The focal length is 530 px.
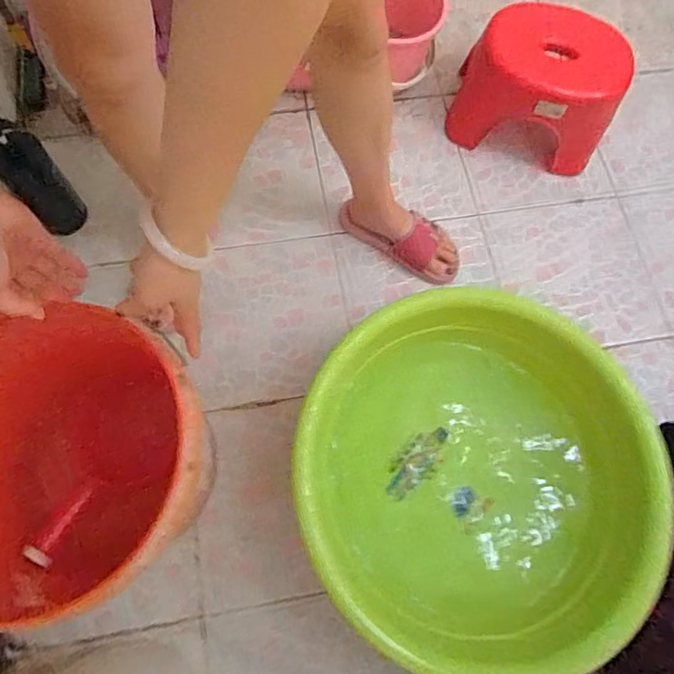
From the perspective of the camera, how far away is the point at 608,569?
28.78 inches

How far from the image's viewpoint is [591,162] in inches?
42.42

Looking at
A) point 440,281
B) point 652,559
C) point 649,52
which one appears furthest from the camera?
point 649,52

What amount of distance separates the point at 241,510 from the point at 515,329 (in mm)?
526

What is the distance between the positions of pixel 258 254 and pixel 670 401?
0.768 meters

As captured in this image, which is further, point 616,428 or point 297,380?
point 297,380

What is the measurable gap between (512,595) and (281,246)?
2.194 ft

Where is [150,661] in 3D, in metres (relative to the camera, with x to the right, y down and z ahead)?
(-0.260, 0.446, 0.789)

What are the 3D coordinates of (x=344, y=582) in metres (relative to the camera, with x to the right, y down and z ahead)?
(0.008, 0.291, 0.676)

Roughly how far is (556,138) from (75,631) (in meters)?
1.164

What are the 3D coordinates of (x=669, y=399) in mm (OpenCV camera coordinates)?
(570, 102, 945)

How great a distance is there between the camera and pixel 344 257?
39.36 inches

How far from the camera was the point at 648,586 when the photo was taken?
70.1 cm

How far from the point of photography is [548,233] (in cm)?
104.2

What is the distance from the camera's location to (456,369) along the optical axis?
91.2 centimetres

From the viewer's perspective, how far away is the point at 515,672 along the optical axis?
67.7cm

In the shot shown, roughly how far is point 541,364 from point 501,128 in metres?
0.514

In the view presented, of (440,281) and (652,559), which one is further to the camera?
(440,281)

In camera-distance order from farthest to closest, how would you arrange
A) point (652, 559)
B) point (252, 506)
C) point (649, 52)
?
1. point (649, 52)
2. point (252, 506)
3. point (652, 559)

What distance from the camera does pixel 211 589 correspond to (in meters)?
0.825

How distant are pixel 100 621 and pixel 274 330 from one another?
1.658ft

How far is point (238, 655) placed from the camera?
0.829 metres
